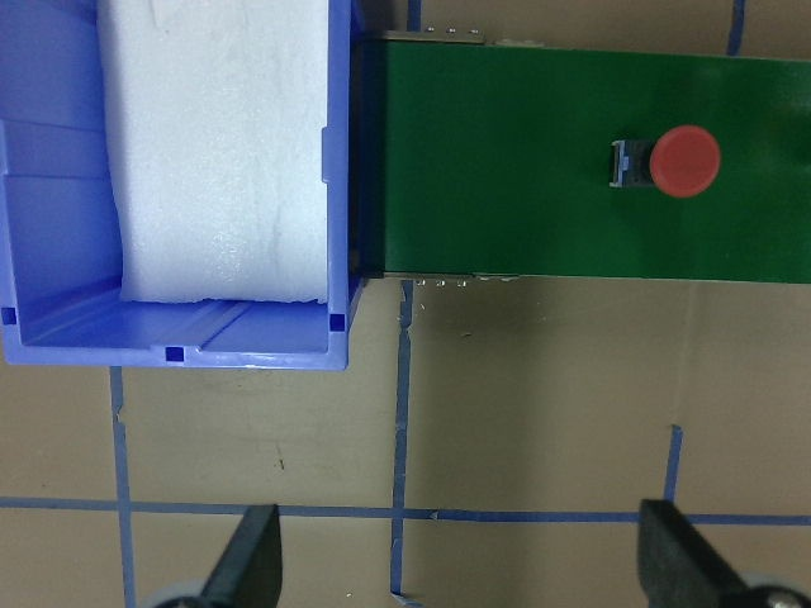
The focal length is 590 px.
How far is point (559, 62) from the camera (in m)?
0.378
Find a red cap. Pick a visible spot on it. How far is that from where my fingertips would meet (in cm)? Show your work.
Where the fingertips would meet: pixel (454, 516), depth ≈ 16.0 cm
Red cap: pixel (686, 157), depth ≈ 33.0 cm
Ahead = object depth - fingertip depth = 33.0 - 16.0 = 17.0 cm
Right of the fingertips ≈ 14.3 cm
Down from the fingertips ≈ -14.1 cm
Straight-line distance = √(ahead² + right² + down²) = √(17.0² + 14.3² + (-14.1)²) = 26.3 cm
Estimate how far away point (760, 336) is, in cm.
49.5
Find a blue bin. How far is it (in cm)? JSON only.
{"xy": [66, 316], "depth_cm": 38.2}
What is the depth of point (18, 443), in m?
0.504
